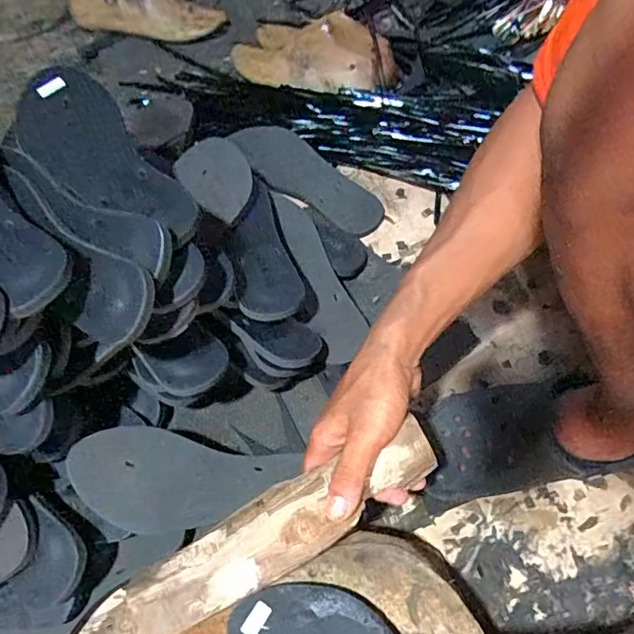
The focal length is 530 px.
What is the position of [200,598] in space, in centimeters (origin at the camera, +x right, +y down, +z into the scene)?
(-8.2, 20.1, 35.8)

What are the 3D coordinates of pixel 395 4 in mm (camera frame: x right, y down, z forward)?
(134, -521, 948)

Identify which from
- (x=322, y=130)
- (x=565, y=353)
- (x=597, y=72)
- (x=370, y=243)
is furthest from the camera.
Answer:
(x=322, y=130)

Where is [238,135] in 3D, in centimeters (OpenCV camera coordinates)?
(-9.9, -22.8, 70.7)

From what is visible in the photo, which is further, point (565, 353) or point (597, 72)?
point (565, 353)

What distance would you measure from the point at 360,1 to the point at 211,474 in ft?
2.832

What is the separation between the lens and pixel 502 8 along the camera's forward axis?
91.4 centimetres

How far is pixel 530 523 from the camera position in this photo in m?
0.493

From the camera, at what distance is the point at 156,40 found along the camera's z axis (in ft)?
2.775

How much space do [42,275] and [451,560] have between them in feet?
1.401

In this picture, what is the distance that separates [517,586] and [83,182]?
526 millimetres

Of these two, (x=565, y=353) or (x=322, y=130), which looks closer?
(x=565, y=353)

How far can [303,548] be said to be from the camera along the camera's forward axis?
367mm

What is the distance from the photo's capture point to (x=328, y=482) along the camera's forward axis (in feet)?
1.227

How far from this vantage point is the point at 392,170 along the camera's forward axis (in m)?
0.731

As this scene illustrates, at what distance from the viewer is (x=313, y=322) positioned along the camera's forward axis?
567 mm

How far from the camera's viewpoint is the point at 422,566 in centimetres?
40.4

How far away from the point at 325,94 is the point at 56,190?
45.2 cm

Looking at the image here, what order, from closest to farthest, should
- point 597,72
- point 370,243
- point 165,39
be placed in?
point 597,72 → point 370,243 → point 165,39

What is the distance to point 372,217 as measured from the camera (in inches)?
27.01

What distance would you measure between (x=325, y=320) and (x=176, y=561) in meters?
0.285

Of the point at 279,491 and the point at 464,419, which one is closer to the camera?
the point at 279,491

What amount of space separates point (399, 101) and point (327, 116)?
11.0cm
